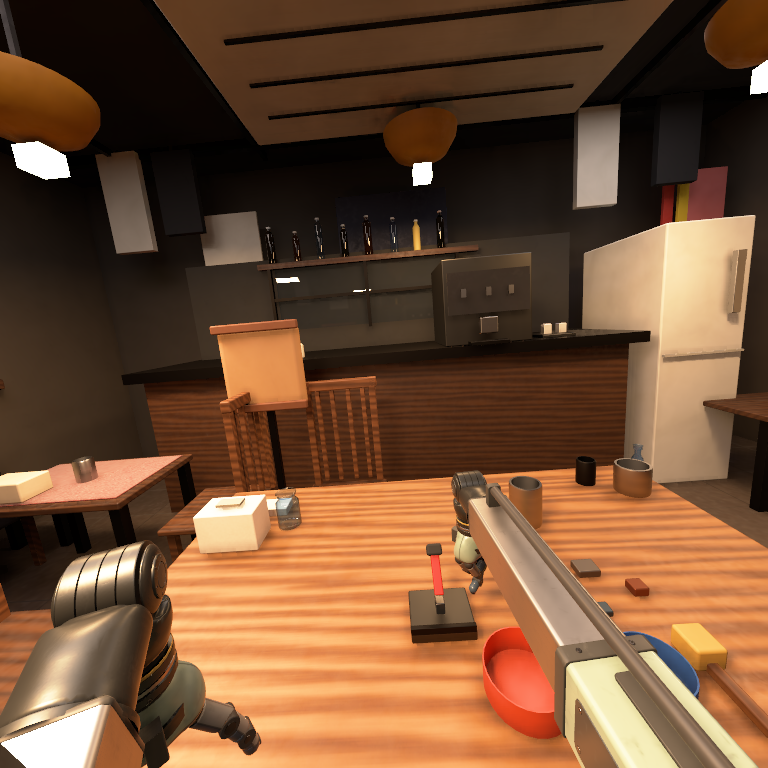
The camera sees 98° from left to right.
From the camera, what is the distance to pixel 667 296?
235.7 cm

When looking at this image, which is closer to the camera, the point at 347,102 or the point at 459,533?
the point at 459,533

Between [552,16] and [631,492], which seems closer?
[631,492]

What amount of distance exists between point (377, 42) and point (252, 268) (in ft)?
7.007

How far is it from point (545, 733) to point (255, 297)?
3527 mm

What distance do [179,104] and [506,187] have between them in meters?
3.060

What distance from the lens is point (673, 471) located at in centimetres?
259.3

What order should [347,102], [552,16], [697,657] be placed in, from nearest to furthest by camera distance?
[697,657] < [552,16] < [347,102]

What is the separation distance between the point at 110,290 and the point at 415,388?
3.795 metres

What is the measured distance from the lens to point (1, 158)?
2.868 metres

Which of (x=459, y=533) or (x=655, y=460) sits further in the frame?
(x=655, y=460)

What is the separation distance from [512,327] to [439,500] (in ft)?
5.463

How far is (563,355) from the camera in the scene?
2.542 m

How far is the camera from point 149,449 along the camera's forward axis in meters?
4.170

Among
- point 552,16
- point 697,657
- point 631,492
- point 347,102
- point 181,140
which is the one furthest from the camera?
point 181,140

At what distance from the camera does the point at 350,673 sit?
25.70 inches

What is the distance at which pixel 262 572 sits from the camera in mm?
951

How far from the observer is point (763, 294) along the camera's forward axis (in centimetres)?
304.5

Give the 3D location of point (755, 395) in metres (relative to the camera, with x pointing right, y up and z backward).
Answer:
(2.820, -0.087, -2.506)

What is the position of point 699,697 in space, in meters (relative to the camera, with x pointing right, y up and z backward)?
(0.539, -0.536, -0.564)

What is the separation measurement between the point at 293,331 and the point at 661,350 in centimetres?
260.9

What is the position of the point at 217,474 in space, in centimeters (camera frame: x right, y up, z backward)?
(-139.3, -75.7, -276.2)

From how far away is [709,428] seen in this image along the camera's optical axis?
2.527 m
